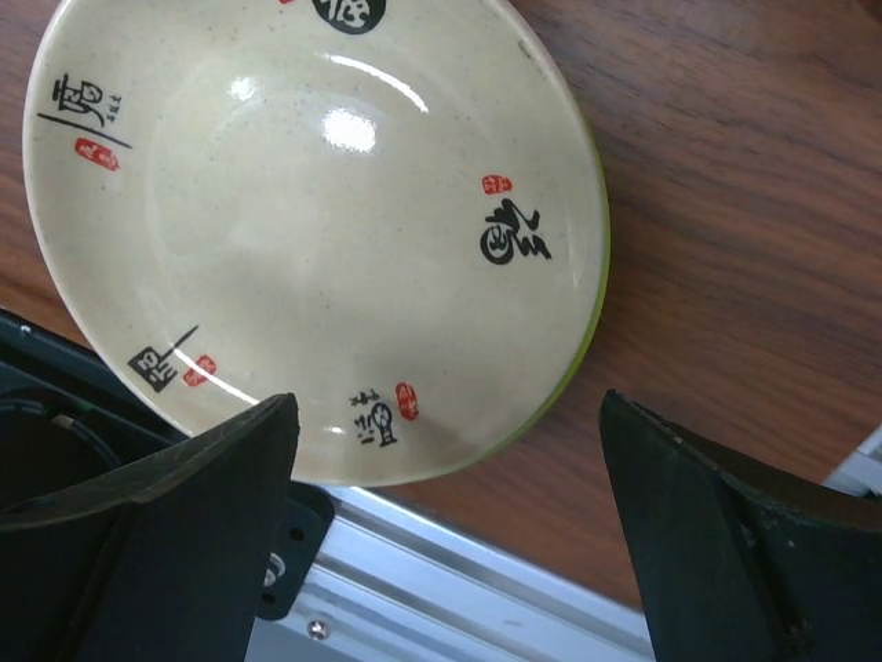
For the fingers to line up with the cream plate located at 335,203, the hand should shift 3.1 centimeters left.
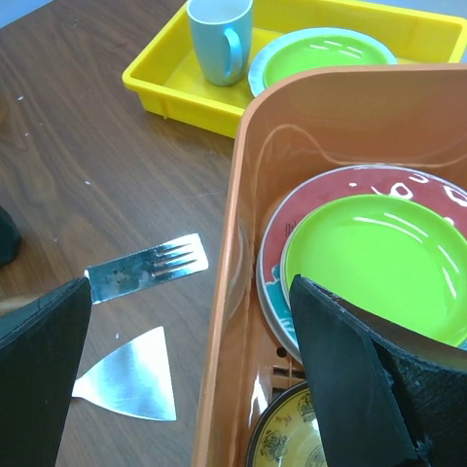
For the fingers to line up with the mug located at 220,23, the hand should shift 3.3 centimeters right.
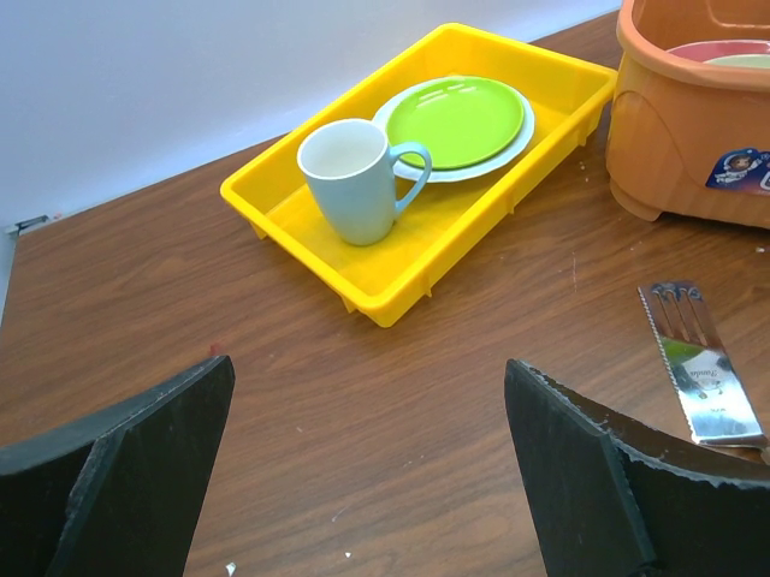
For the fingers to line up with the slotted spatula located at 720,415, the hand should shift 24.7 centimeters right.
